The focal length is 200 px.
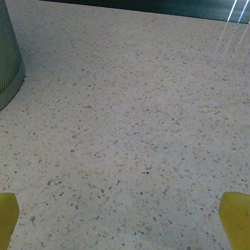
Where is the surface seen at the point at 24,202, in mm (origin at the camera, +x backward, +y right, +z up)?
(-164, -83, -64)

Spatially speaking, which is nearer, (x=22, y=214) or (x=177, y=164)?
(x=22, y=214)

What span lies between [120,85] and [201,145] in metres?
0.12

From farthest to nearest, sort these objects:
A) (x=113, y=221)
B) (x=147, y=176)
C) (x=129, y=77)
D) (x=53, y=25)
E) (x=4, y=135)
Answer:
(x=53, y=25)
(x=129, y=77)
(x=4, y=135)
(x=147, y=176)
(x=113, y=221)

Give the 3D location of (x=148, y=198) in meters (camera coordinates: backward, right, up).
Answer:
(-0.170, 0.019, -0.061)

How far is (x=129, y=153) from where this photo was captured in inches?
7.76

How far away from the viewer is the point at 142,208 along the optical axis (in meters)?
0.17

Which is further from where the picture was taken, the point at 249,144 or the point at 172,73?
the point at 172,73

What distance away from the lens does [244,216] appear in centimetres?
8.0

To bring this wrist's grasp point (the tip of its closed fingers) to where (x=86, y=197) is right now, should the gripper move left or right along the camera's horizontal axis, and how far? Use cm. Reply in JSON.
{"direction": "left", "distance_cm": 2.9}

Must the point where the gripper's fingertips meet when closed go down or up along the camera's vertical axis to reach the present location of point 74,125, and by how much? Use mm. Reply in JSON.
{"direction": "up", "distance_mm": 35}

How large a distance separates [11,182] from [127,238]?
0.11m

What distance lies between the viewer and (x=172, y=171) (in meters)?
0.19

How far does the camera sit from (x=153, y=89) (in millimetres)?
259

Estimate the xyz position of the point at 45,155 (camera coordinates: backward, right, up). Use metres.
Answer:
(-0.193, -0.077, -0.030)

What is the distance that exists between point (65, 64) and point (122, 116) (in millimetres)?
130

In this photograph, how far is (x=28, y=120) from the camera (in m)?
0.22

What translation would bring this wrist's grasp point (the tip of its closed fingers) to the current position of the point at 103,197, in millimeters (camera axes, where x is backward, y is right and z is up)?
(-76, -15, -25)

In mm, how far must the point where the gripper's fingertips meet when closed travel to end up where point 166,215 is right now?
86

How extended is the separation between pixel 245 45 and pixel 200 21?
0.328 feet

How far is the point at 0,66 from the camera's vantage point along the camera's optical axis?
0.665 feet

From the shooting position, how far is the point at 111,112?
9.13 inches

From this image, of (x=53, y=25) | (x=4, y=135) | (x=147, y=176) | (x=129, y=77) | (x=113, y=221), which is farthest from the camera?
(x=53, y=25)

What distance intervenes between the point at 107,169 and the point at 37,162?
0.07 meters

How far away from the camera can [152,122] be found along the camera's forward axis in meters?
0.22

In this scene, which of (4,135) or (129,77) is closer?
(4,135)

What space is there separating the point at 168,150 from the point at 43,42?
10.70 inches
